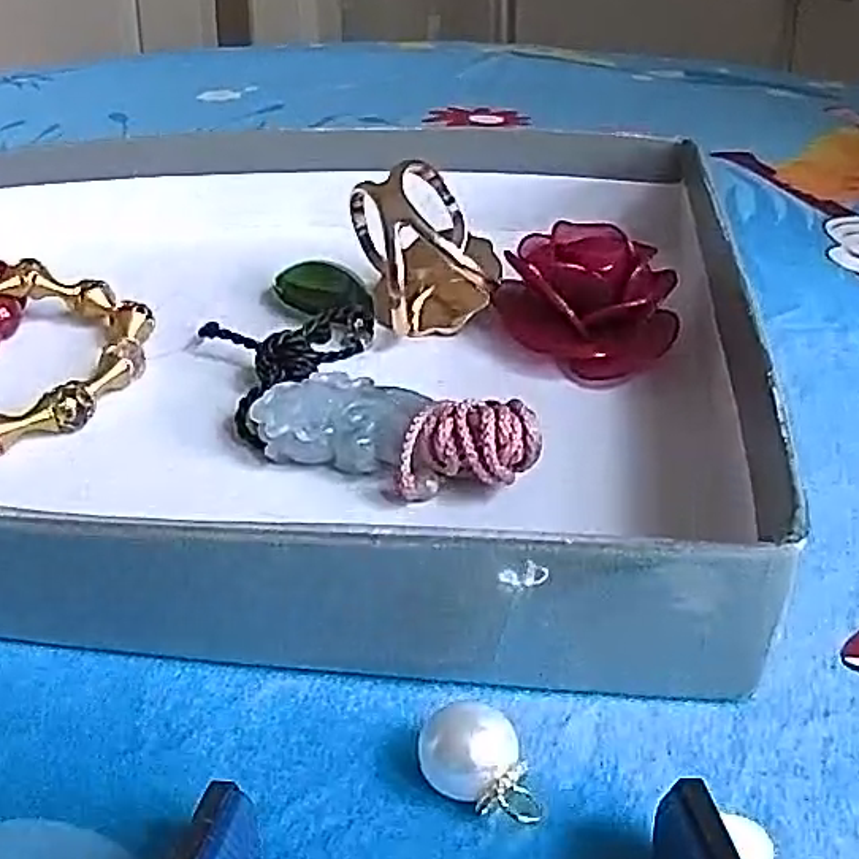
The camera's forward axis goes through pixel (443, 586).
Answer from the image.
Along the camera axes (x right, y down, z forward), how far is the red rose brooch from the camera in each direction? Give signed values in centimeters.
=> [2.8, -5.8, 20.3]
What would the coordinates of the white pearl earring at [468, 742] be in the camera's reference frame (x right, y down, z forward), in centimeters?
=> [0.2, 2.3, 12.9]
